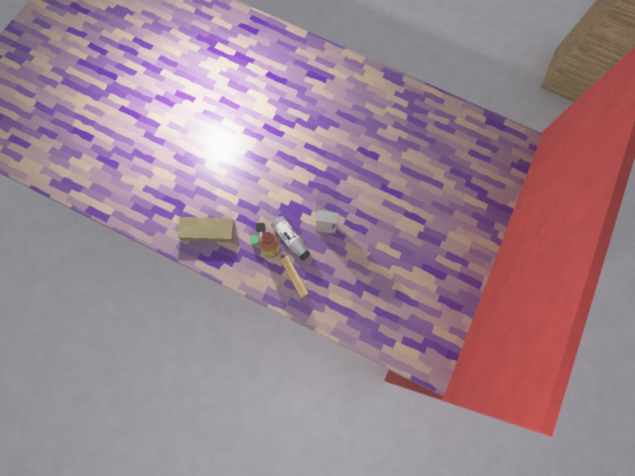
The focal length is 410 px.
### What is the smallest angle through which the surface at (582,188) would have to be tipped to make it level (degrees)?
Roughly 90°.

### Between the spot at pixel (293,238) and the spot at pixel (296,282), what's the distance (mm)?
Roughly 123 mm.

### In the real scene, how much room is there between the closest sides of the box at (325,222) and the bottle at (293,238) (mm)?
Roughly 52 mm.

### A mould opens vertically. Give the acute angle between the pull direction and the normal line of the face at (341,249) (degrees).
Roughly 0°.

